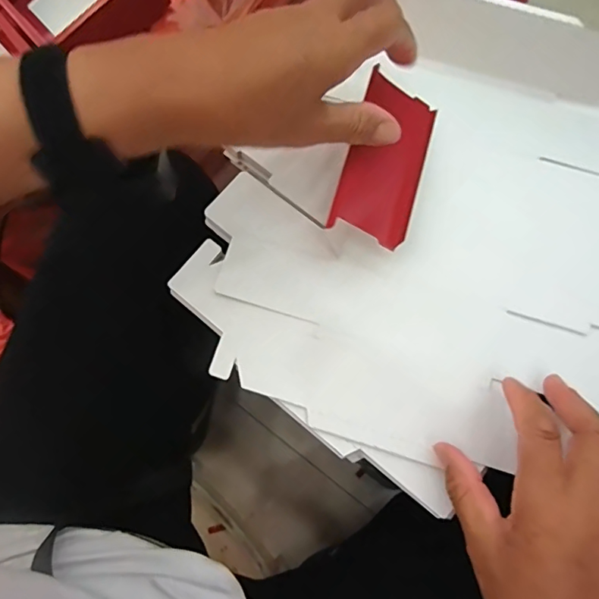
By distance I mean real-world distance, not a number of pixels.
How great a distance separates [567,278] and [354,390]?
179 millimetres

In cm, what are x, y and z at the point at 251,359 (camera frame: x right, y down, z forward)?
(-3.4, 4.3, 34.1)

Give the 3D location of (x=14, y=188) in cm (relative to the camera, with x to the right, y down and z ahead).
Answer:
(-14.2, -5.6, 24.0)

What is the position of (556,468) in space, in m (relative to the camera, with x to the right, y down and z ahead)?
(0.138, 0.091, 0.258)

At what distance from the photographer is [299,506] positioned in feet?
2.594

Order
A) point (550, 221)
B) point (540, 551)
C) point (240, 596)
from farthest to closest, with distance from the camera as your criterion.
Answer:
point (550, 221) > point (240, 596) > point (540, 551)

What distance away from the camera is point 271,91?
0.816 feet

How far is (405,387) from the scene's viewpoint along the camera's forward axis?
1.122 ft

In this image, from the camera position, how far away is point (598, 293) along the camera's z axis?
0.353 m

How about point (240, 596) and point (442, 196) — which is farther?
point (442, 196)

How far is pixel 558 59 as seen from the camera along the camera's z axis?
0.369 metres

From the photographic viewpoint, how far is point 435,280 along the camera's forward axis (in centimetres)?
35.7

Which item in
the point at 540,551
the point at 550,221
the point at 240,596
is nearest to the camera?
the point at 540,551

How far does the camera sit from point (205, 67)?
0.231 metres

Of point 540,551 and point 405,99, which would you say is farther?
point 405,99

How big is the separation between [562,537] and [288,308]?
0.210 metres

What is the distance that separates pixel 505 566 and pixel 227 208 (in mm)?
291

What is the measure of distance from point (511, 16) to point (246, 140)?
0.783 feet

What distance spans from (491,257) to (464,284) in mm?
30

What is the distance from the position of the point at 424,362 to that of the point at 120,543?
249 millimetres

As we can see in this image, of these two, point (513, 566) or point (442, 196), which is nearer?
point (513, 566)

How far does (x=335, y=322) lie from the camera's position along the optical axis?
0.349 m

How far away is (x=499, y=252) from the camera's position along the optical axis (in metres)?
0.361
